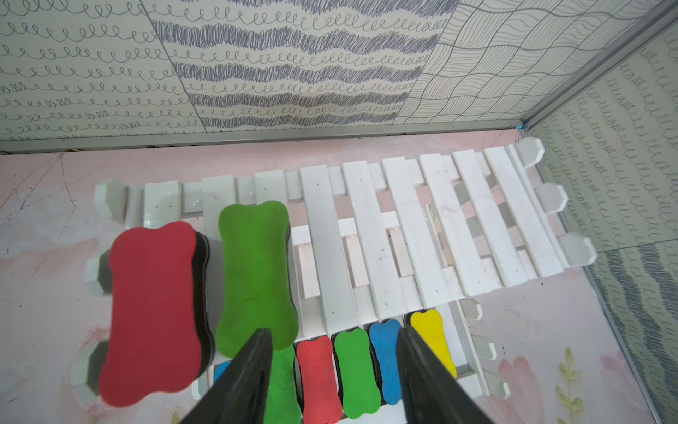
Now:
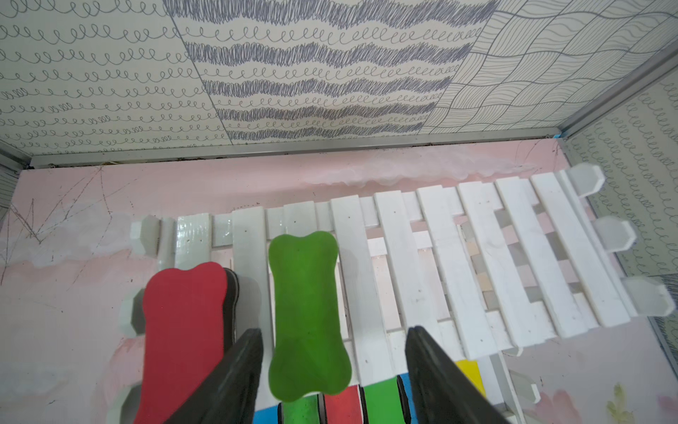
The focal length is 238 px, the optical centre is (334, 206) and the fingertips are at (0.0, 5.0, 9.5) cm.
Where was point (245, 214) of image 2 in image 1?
[215, 181]
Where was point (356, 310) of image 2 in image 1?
[325, 269]
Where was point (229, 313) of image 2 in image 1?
[198, 272]
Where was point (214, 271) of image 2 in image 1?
[183, 230]
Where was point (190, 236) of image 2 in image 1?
[158, 202]
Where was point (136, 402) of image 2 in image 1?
[104, 355]
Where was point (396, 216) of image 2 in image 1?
[362, 184]
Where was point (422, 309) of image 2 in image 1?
[385, 265]
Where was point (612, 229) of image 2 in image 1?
[550, 193]
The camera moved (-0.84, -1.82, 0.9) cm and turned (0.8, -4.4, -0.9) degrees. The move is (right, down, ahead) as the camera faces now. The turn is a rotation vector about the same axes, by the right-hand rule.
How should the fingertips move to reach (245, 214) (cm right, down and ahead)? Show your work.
In image 1: (215, 181)
Lens distortion: small, but non-square pixels can throw off triangulation
Estimated depth: about 14.8 cm
Right of the camera = (x - centre x) * depth / focal length = (245 - 334) * 14.8 / 238 = -5.5 cm
Down from the camera = (y - centre y) * depth / focal length = (214 - 206) * 14.8 / 238 = 0.5 cm
From the fingertips = (right, down, depth) - fingertips = (-5.5, 0.5, 14.8) - (0.0, 5.0, 9.5) = (-5.5, -4.5, 5.3) cm
If I closed now, would that point be between the fingertips? no
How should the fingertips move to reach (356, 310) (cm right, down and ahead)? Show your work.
In image 1: (325, 269)
Lens distortion: small
With the camera's turn undone = (325, 269) rotated by (-0.8, 4.4, 0.9) degrees = (342, 273)
Disparity in y = 273 - 310 = -37 px
Pixels from centre = 273 - 206 = 67 px
Depth = (focal length * move down - pixels from centre * move ahead) / disparity = (238 * (-1.82) - 67 * 0.9) / (-37) = (-433.16 - 60.3) / (-37) = -493.46 / (-37) = 13.3 cm
Right of the camera: about 1.2 cm
Down from the camera: about 5.5 cm
From the fingertips = (right, down, depth) - fingertips = (1.2, 5.5, 13.3) - (0.0, 5.0, 9.5) = (1.2, 0.5, 3.8) cm
If I closed now, would that point be between the fingertips? no
